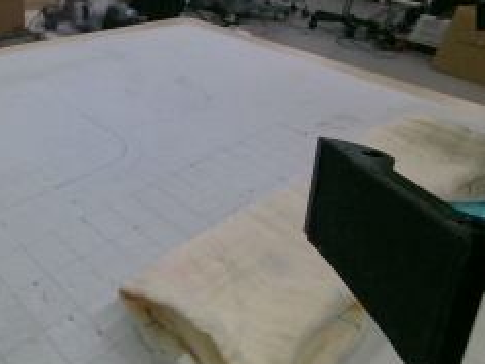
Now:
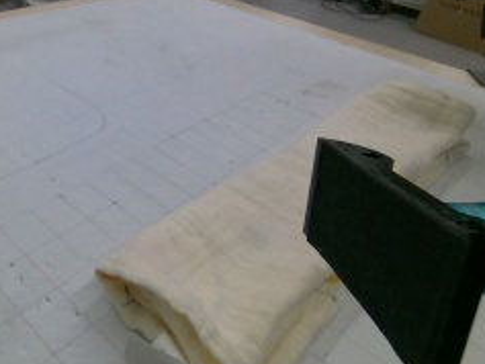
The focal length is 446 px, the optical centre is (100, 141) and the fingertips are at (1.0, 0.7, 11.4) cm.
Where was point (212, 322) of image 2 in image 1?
[235, 344]
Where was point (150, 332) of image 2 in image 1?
[173, 353]
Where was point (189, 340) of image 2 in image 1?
[212, 360]
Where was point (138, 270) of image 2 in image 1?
[160, 290]
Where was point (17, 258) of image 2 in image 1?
[40, 278]
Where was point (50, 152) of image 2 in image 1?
[71, 176]
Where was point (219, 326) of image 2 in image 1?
[243, 348]
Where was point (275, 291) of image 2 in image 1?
[297, 316]
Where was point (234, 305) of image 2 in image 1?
[256, 329]
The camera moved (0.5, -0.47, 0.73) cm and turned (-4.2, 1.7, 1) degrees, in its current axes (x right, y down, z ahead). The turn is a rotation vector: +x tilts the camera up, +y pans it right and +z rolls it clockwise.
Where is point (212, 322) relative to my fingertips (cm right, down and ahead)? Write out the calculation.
Match in image 1: (235, 344)
Lens distortion: small
Corrected for the turn = (235, 344) rotated by (4.2, -1.7, -1) degrees = (220, 302)
Disparity in y = 302 - 322 = -20 px
Pixels from centre = 302 - 141 = 161 px
Depth = (focal length · move down - pixels from centre · move ahead) / disparity = (446 · (-0.47) - 161 · 0.73) / (-20) = (-209.62 - 117.53) / (-20) = -327.15 / (-20) = 16.4 cm
Right of the camera = (x - centre x) · depth / focal length = (212 - 100) · 16.4 / 446 = 4.1 cm
Down from the camera = (y - centre y) · depth / focal length = (322 - 141) · 16.4 / 446 = 6.7 cm
From the fingertips = (right, down, depth) - fingertips = (4.1, 6.7, 16.4) - (1.0, 0.7, 11.4) = (3.1, 6.0, 5.0) cm
Between the fingers? no
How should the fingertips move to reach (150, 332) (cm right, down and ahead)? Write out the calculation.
Match in image 1: (173, 353)
Lens distortion: small
Corrected for the turn = (173, 353) rotated by (4.2, -1.7, -1) degrees = (161, 312)
Disparity in y = 312 - 332 = -20 px
Pixels from centre = 312 - 141 = 171 px
Depth = (focal length · move down - pixels from centre · move ahead) / disparity = (446 · (-0.47) - 171 · 0.73) / (-20) = (-209.62 - 124.83) / (-20) = -334.45 / (-20) = 16.7 cm
Right of the camera = (x - centre x) · depth / focal length = (150 - 100) · 16.7 / 446 = 1.9 cm
Down from the camera = (y - centre y) · depth / focal length = (332 - 141) · 16.7 / 446 = 7.2 cm
From the fingertips = (right, down, depth) - fingertips = (1.9, 7.2, 16.7) - (1.0, 0.7, 11.4) = (0.9, 6.5, 5.3) cm
Between the fingers? no
